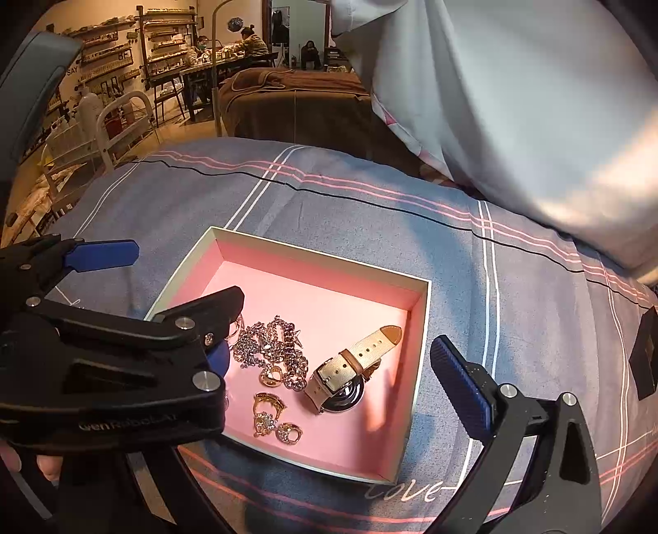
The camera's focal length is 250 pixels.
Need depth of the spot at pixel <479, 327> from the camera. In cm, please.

21.5 cm.

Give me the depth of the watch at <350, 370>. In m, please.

I'd say 0.134 m.

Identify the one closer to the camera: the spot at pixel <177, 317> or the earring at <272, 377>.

Closer: the spot at pixel <177, 317>

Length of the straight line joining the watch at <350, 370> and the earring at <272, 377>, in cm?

They're about 7.8 cm apart.

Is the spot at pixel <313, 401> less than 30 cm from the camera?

yes

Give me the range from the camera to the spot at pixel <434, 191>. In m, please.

The depth is 0.327 m.

